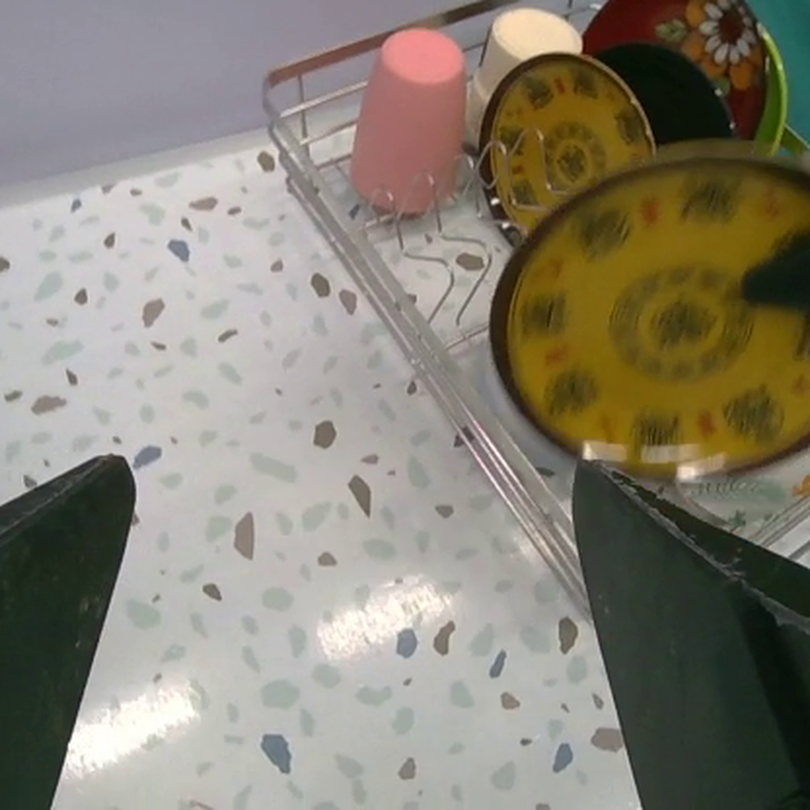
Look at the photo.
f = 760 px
Centering the tool tip on the salmon-pink cup at 411,117 calls for a sideways translation of 0.9 inches right.
